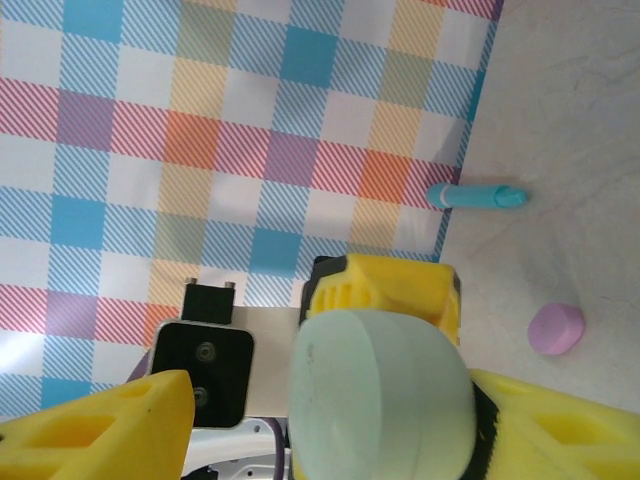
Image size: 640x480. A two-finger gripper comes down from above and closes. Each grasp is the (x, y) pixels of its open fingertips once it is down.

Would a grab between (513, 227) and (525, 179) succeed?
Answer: No

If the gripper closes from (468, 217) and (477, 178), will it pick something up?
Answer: Yes

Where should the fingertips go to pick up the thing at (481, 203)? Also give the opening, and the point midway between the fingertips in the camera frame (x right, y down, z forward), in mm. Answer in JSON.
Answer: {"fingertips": [[474, 214], [480, 181]], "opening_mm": 51, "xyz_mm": [250, -67, 603]}

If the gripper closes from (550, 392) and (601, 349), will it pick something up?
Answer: No

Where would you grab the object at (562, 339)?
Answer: [[533, 312], [594, 352]]

